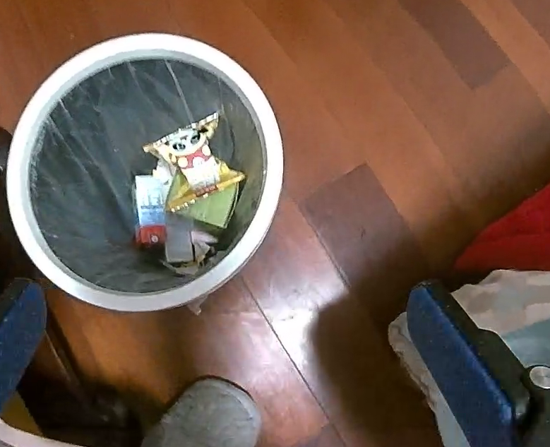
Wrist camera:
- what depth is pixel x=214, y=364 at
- 57.6 cm.
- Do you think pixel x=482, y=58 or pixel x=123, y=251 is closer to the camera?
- Pixel x=123, y=251.
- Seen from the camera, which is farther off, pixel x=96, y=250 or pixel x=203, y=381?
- Pixel x=203, y=381.
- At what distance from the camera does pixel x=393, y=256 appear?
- 60.8 cm.
